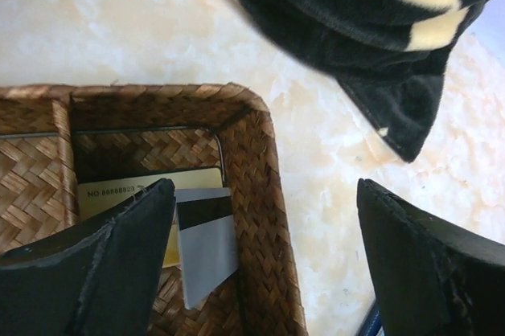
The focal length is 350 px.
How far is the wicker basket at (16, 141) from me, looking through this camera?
I'd say 192mm.

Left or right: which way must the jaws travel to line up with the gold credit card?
Looks like left.

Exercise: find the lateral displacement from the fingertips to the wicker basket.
For the wicker basket: 139mm to the left.

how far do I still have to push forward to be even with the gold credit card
22mm along the approach axis.

